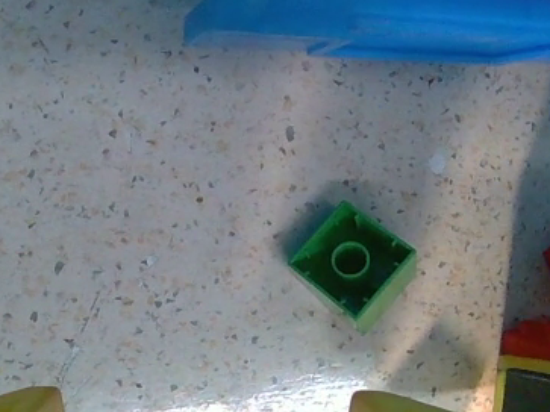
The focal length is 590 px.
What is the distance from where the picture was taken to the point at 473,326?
257 millimetres

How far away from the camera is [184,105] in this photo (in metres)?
0.20

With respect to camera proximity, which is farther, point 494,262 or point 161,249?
point 494,262

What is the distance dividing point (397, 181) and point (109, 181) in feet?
0.36

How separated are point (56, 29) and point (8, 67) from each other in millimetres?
20

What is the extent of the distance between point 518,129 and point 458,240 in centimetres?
5.2

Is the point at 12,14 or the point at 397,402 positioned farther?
the point at 12,14

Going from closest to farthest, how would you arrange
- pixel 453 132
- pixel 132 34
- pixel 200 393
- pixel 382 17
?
1. pixel 382 17
2. pixel 132 34
3. pixel 200 393
4. pixel 453 132

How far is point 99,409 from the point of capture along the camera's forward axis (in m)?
0.20

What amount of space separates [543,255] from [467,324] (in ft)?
0.15

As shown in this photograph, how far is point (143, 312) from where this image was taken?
20.6 cm

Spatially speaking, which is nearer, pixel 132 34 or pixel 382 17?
pixel 382 17

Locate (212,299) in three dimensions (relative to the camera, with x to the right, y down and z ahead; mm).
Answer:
(-23, 34, 214)

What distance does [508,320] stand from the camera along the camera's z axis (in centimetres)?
26.4

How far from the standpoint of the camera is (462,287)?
0.831 ft

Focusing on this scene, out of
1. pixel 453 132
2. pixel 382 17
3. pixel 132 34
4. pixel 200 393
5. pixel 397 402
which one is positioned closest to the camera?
pixel 397 402

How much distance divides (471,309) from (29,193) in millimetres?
182

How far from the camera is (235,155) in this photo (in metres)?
0.21

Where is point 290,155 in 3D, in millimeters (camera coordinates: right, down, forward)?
(5, -19, 219)

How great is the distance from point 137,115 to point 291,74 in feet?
0.19

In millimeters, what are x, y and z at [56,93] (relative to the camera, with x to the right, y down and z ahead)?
(-72, -37, 187)

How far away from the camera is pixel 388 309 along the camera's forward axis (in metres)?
0.24

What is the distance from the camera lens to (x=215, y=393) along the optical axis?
0.22 meters
